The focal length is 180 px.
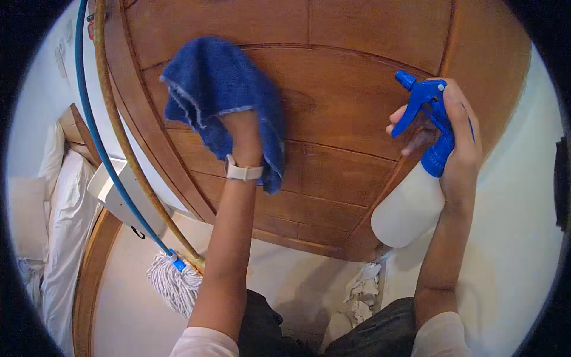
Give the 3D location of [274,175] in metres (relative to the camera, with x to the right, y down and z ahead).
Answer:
(-0.017, -0.004, 0.289)

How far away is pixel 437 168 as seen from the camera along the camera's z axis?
14.1 centimetres

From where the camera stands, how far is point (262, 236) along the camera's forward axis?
67.7cm

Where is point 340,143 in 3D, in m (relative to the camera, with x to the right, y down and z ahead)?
(0.084, -0.054, 0.274)

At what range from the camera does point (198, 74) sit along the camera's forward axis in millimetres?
186

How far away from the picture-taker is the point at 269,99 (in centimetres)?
21.6

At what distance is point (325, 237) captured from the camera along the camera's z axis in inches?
22.65

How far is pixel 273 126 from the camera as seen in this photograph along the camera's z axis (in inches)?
9.31

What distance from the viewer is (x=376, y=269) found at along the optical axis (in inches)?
24.43

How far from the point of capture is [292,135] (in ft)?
0.93

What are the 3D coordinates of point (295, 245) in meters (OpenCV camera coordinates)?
(0.039, 0.262, 0.684)

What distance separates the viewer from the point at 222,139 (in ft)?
1.06
